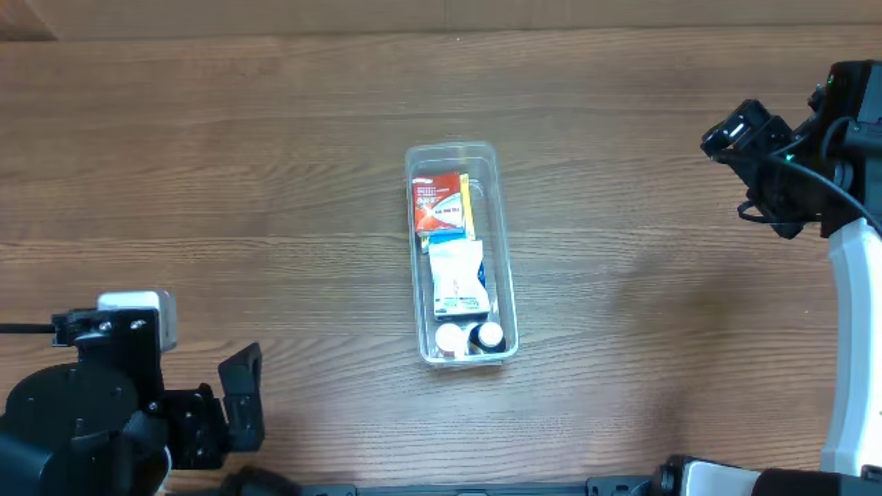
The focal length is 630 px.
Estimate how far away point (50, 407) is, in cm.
29.5
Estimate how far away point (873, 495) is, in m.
0.380
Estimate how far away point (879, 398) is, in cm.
40.2
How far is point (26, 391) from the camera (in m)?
0.300
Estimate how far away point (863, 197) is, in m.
0.440
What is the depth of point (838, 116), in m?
0.517
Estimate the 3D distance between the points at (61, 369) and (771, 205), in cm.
61.7
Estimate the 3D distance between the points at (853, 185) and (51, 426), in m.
0.520
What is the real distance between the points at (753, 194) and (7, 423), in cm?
63.7
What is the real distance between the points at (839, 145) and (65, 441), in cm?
55.8
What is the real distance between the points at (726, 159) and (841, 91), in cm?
12.1
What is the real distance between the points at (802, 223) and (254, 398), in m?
0.567
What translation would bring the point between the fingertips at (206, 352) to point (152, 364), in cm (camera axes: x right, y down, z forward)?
-4.4, 1.0, 0.0
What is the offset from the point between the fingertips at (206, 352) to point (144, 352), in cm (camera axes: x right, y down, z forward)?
-4.6, -0.2, -1.1
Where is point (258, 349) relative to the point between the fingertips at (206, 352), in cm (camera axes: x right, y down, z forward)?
4.7, -0.5, -1.5
